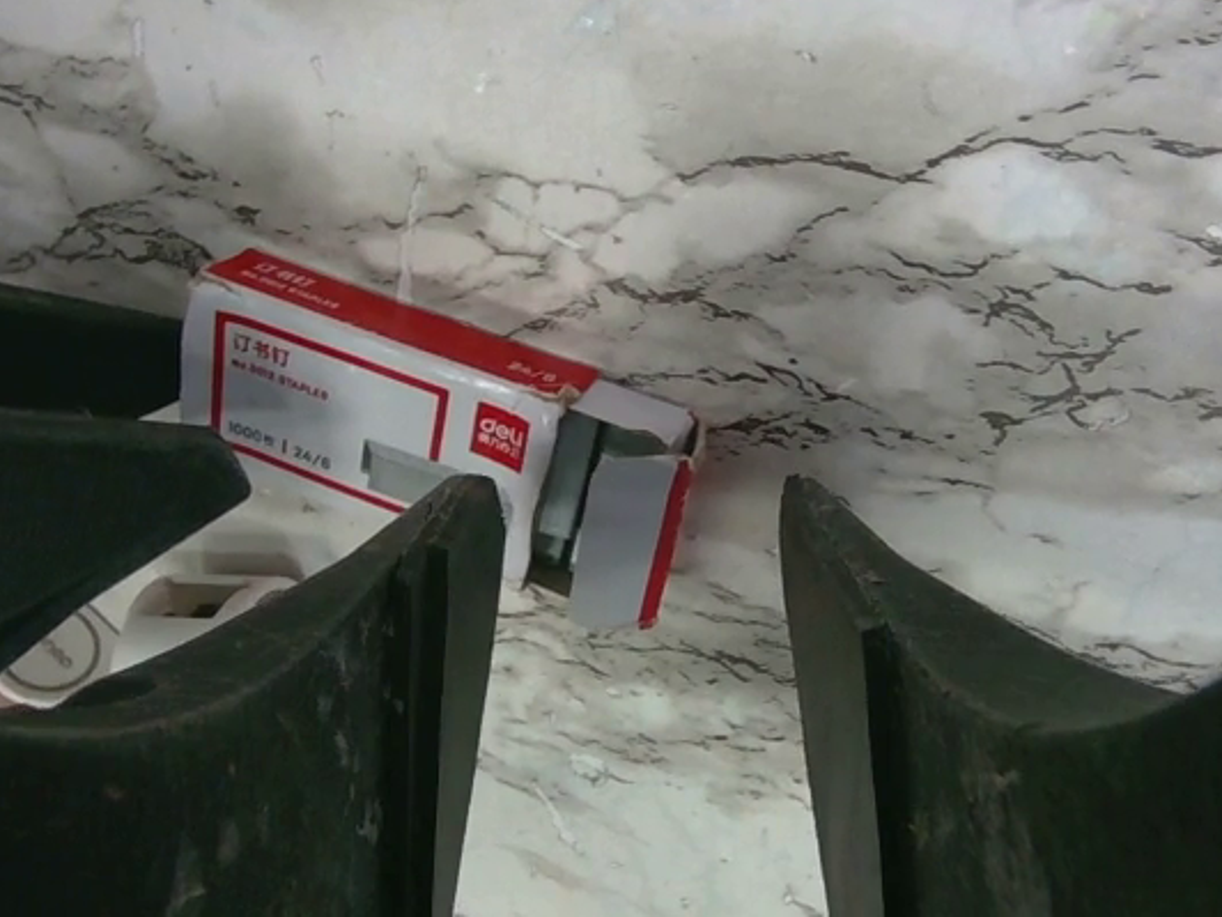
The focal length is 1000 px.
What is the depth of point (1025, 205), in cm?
14.4
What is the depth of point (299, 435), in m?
0.174
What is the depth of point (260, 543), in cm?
20.6
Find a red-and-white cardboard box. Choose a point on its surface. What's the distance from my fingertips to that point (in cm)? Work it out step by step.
Where the fingertips would meet: at (636, 498), depth ≈ 14.9 cm
Red-and-white cardboard box: at (364, 398), depth ≈ 16.6 cm
Ahead = object depth − fingertip depth = 16.6 − 14.9 = 1.7 cm
Right of the fingertips ≈ -4.6 cm
Down from the fingertips ≈ -1.4 cm
Straight-line distance = √(ahead² + right² + down²) = √(1.7² + (-4.6)² + (-1.4)²) = 5.1 cm
